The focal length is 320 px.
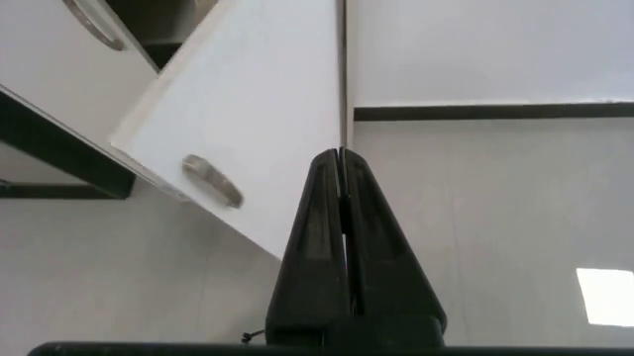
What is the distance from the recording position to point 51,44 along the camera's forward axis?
0.40m

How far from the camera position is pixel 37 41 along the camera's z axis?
392mm

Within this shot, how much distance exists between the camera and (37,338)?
3.122ft

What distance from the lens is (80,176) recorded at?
0.90 metres

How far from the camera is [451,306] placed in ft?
2.67

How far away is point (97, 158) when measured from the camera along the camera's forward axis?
0.95 meters

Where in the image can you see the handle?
[211,180]

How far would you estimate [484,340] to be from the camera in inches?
30.90
